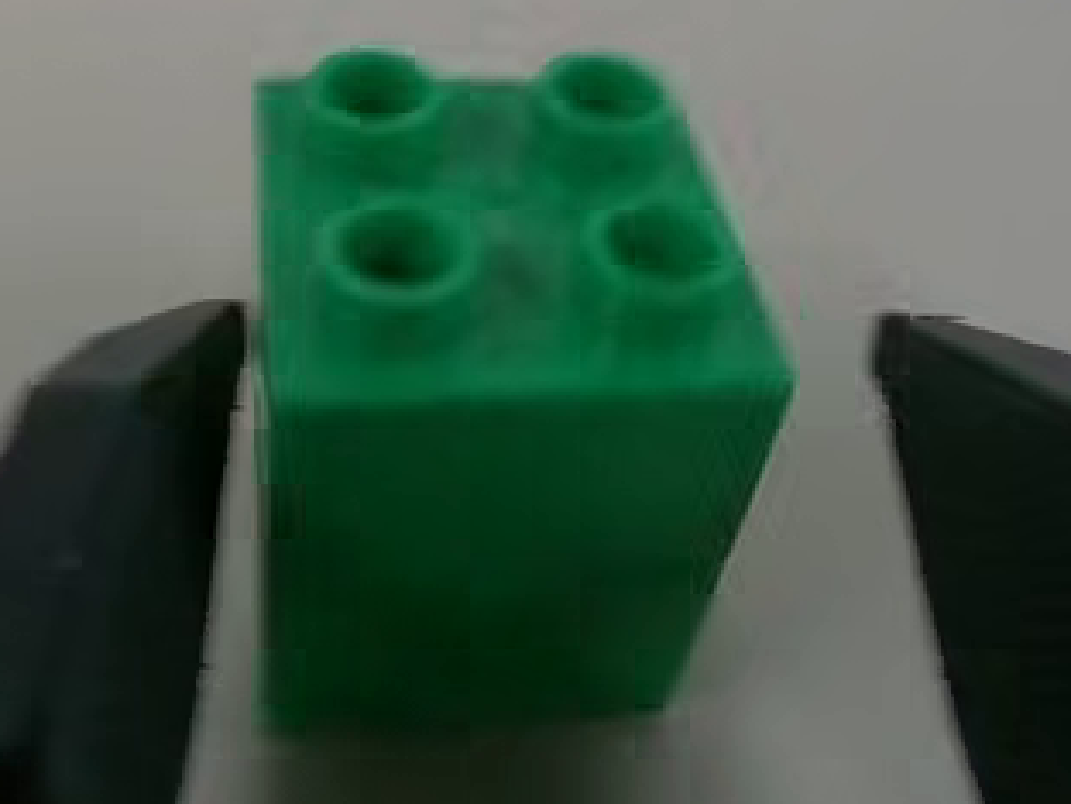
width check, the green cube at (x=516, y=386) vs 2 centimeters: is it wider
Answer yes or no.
yes
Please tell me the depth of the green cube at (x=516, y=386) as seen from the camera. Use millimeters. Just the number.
82
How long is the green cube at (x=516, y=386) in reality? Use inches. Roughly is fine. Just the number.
2
